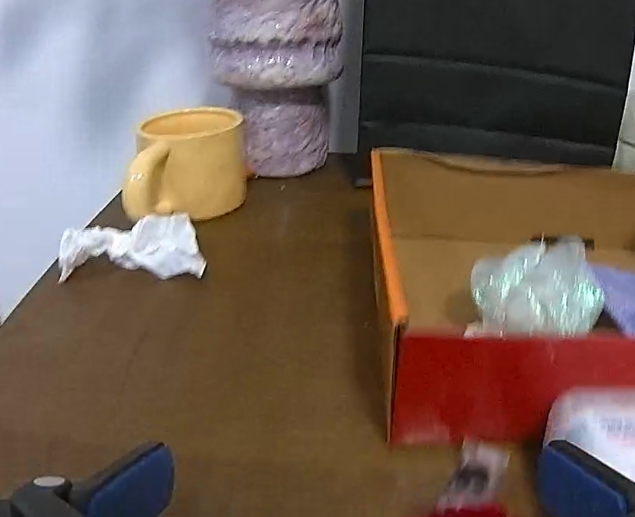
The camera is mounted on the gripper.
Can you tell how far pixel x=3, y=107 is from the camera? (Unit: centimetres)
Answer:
Approximately 69.4 centimetres.
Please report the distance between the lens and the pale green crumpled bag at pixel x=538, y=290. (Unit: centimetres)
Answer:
The camera is 30.0 centimetres from the pale green crumpled bag at pixel x=538, y=290.
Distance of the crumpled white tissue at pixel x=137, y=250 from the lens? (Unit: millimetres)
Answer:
Estimated at 422 millimetres.
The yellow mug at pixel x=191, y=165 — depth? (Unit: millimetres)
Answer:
About 469 millimetres from the camera.
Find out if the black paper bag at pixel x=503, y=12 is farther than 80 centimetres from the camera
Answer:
no
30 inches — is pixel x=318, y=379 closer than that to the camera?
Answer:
yes
